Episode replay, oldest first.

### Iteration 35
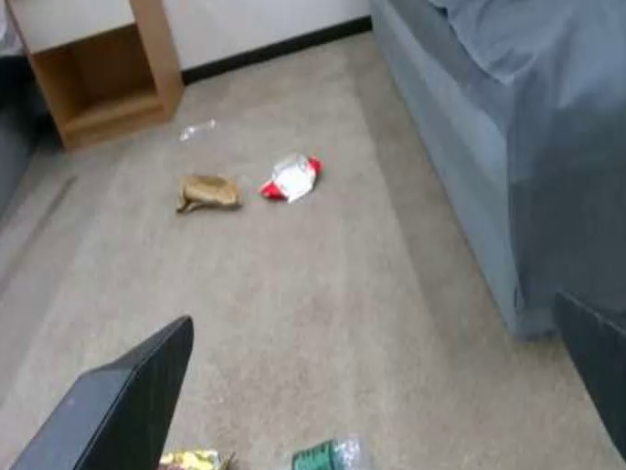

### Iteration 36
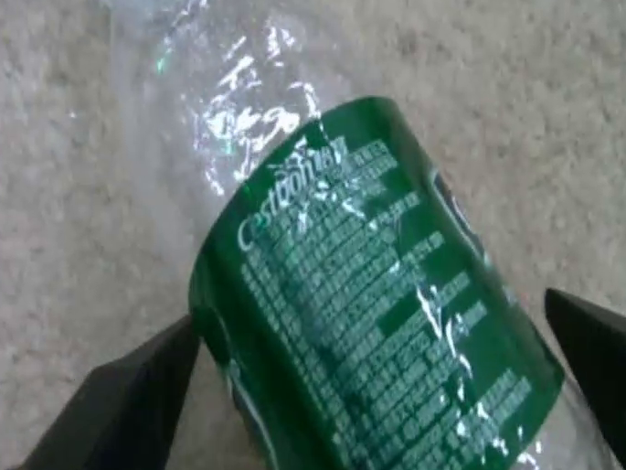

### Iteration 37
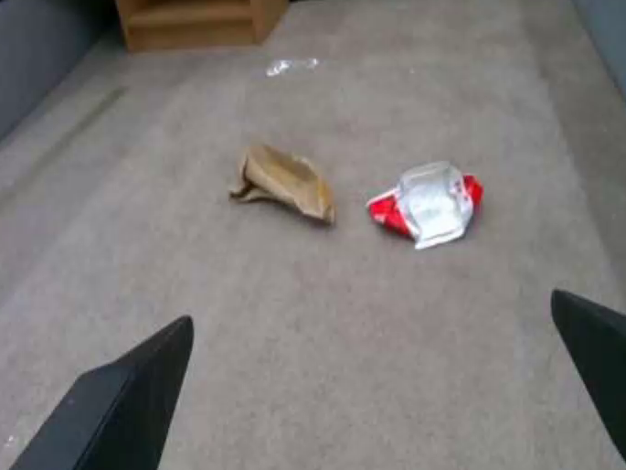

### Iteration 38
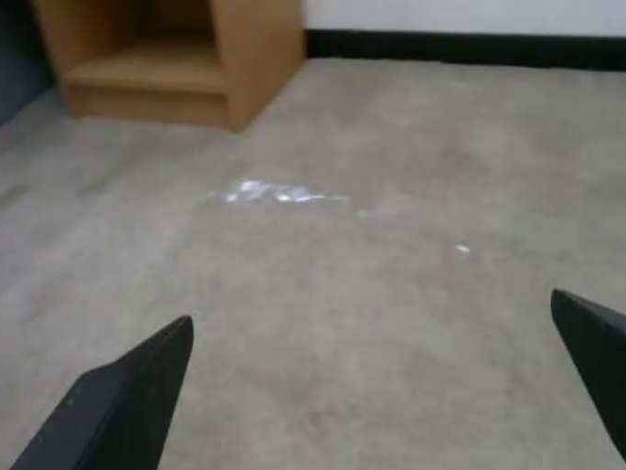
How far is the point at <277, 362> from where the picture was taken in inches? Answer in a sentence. The point at <277, 362> sits 17.1 inches from the camera.
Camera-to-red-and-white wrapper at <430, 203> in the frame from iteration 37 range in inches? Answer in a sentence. The camera is separated from the red-and-white wrapper at <430, 203> in the frame from iteration 37 by 23.7 inches.
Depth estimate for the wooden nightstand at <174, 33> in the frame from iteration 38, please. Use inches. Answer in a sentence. The wooden nightstand at <174, 33> in the frame from iteration 38 appears at a camera distance of 41.4 inches.
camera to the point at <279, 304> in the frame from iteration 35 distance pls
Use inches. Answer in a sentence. In camera coordinates, the point at <279, 304> in the frame from iteration 35 has a depth of 33.5 inches.
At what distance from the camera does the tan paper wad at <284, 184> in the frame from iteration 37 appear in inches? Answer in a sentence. The depth at the tan paper wad at <284, 184> in the frame from iteration 37 is 26.1 inches.
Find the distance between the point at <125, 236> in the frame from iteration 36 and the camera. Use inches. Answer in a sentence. From the look of it, the point at <125, 236> in the frame from iteration 36 is 4.9 inches from the camera.
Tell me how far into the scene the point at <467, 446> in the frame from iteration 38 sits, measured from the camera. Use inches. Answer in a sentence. The distance between the lens and the point at <467, 446> in the frame from iteration 38 is 13.8 inches.
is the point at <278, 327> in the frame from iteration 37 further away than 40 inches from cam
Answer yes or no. No
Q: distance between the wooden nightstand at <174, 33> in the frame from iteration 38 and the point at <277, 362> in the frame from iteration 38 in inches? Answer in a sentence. The 3D distance between the wooden nightstand at <174, 33> in the frame from iteration 38 and the point at <277, 362> in the frame from iteration 38 comes to 31.6 inches.
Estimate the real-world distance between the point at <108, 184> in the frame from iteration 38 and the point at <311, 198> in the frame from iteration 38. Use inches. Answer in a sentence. The real-world distance between the point at <108, 184> in the frame from iteration 38 and the point at <311, 198> in the frame from iteration 38 is approximately 13.0 inches.
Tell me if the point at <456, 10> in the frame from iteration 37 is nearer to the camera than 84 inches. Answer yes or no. Yes
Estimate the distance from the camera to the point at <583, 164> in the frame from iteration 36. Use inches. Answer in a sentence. From the look of it, the point at <583, 164> in the frame from iteration 36 is 6.2 inches from the camera.
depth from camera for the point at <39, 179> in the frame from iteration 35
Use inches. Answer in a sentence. From the look of it, the point at <39, 179> in the frame from iteration 35 is 62.2 inches from the camera.
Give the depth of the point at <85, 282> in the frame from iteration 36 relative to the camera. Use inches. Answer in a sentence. The depth of the point at <85, 282> in the frame from iteration 36 is 4.7 inches.
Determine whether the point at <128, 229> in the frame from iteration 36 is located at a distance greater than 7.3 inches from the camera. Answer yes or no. No
